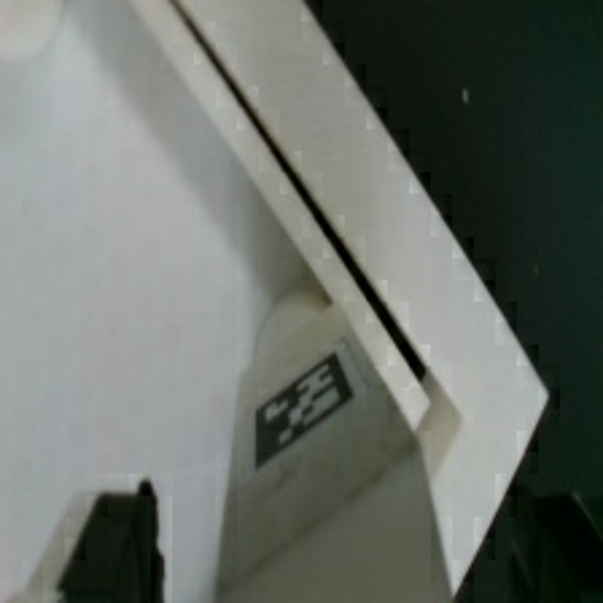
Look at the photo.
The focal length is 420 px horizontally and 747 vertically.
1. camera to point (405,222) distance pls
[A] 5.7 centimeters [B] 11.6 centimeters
[B] 11.6 centimeters
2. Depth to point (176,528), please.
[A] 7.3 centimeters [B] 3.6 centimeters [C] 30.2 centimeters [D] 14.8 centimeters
[D] 14.8 centimeters
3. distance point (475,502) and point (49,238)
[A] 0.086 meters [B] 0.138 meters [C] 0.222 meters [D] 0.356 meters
[B] 0.138 meters
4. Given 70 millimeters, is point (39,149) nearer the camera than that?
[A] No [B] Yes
[A] No
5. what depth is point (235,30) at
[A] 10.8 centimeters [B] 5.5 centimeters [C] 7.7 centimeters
[A] 10.8 centimeters
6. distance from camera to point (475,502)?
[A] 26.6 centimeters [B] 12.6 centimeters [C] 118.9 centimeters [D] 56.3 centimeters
[B] 12.6 centimeters
